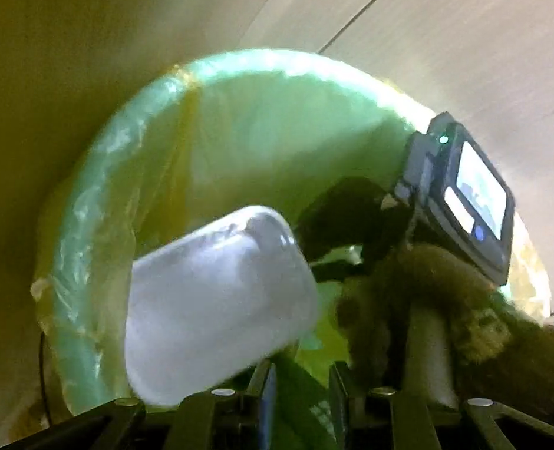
Please identify which of the green bag at (104, 208) and the surface at (538, 241) is nearest the camera. Answer in a sentence. -> It's the green bag at (104, 208).
Which is further off, the surface at (418, 65) or the surface at (243, 445)? Answer in a sentence. -> The surface at (418, 65) is further.
Need to know the nearer one: the surface at (363, 169) or the surface at (83, 185). Tell me briefly. -> Looks like the surface at (83, 185).
The surface at (279, 79): less than 40 cm from camera? Write 1 for yes and 0 for no. -> 1
Camera-to-surface at (103, 142) range in centimetres? Answer in a sentence. -> The depth is 19.9 cm.
distance the green bag at (104, 208) and the surface at (83, 185)
I need it in centimetres. Tell me briefly. -> Around 1.5 cm.
